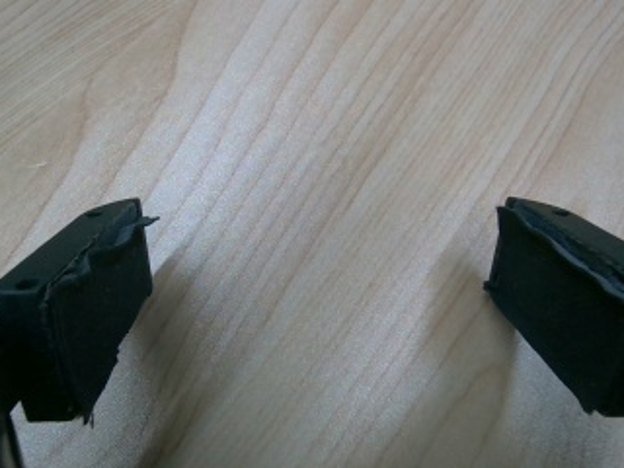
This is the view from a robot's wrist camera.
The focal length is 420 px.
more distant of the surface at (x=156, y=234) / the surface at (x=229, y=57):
the surface at (x=229, y=57)
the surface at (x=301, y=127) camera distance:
11.9 cm
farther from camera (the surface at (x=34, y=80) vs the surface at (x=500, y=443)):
the surface at (x=34, y=80)
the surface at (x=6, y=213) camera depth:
10.4 cm
